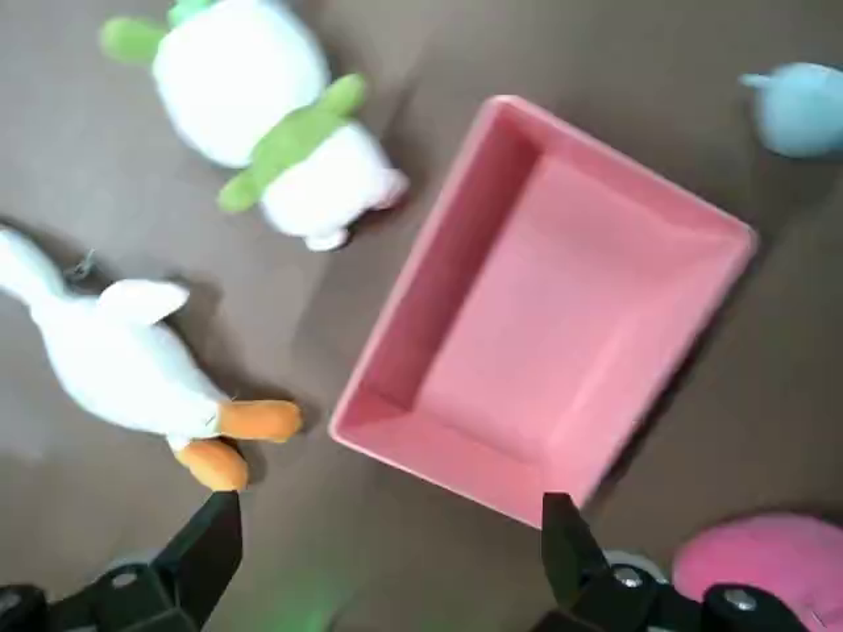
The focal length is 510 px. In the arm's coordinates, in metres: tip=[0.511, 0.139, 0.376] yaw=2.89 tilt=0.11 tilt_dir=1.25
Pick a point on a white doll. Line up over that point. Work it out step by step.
White doll: pixel (121, 365)
Where the gripper would land: (418, 292)
Error right in the picture: about -0.273 m
Error up in the picture: about -0.057 m
Picture right, in the arm's axes = (cos(yaw), sin(yaw)) = (cos(2.89), sin(2.89)) = (-0.969, 0.249)
Picture up, in the arm's axes = (-sin(yaw), cos(yaw)) = (-0.249, -0.969)
Move = error right * picture right + error up * picture up = -0.273 * (-0.969, 0.249) + (-0.057) * (-0.249, -0.969) = (0.279, -0.013) m
Target = tip + move = (0.511, 0.139) + (0.279, -0.013) = (0.790, 0.126) m
Distance to move = sqrt(0.279^2 + (-0.013)^2) = 0.279 m
Lined up to begin with (within 0.02 m)? 0.279 >= 0.02, so no
